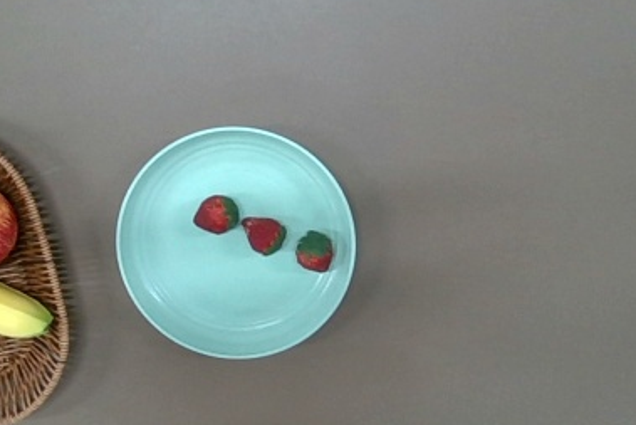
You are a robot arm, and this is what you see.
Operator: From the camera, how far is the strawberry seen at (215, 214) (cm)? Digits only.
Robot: 52.2
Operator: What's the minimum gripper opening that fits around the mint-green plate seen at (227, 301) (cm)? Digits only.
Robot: 19.7
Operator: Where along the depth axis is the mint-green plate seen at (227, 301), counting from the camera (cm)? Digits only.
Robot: 56.6
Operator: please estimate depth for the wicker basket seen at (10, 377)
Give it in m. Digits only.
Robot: 0.582
